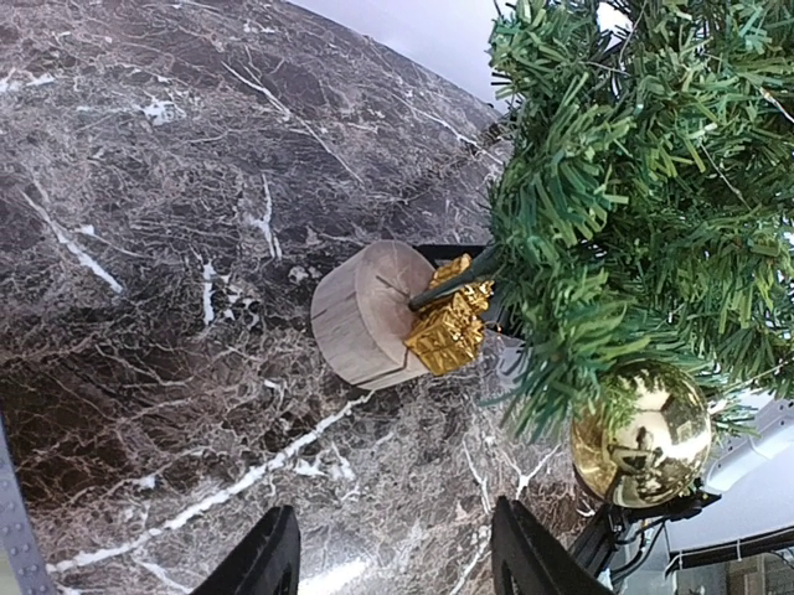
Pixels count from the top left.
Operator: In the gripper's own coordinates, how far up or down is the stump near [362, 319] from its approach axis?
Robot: 24 mm down
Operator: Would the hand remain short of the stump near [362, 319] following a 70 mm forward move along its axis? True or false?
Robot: True
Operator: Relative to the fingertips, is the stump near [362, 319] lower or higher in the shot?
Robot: Higher
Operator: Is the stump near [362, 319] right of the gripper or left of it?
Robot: Left
